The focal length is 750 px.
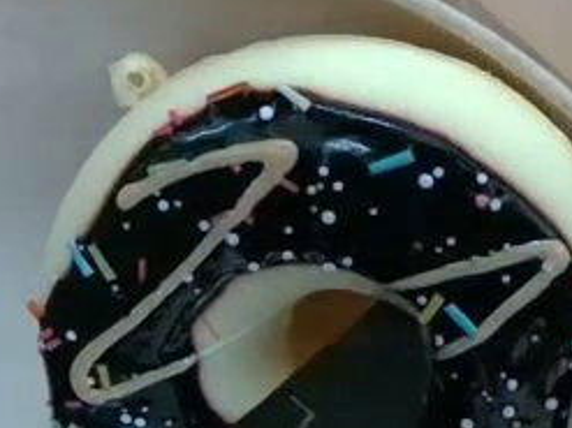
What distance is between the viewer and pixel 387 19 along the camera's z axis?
4.32 inches

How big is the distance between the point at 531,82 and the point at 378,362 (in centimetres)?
6.1

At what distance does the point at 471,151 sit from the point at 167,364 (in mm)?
48

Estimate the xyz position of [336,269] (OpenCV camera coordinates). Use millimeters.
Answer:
(6, 7, 93)

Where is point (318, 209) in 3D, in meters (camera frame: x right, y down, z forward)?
(0.004, -0.001, 0.090)

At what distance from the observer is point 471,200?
8.7cm

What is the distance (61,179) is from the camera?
0.130 meters

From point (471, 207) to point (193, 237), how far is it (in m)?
0.033

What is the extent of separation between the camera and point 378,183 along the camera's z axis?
88mm

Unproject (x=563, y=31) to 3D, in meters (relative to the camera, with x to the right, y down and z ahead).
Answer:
(0.046, -0.031, 0.120)

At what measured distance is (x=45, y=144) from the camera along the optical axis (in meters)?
0.128

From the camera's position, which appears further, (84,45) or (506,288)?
(84,45)

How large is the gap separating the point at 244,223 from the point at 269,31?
0.033 m

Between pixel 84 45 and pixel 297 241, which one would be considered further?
pixel 84 45

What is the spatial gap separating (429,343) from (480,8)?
59 mm

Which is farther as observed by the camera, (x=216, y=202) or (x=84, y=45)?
(x=84, y=45)

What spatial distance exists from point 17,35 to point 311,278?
0.054 m

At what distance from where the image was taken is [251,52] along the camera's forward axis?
9.7 centimetres

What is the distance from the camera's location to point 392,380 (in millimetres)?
77

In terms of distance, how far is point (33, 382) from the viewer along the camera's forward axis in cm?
14.5

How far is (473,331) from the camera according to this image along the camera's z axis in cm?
9.2
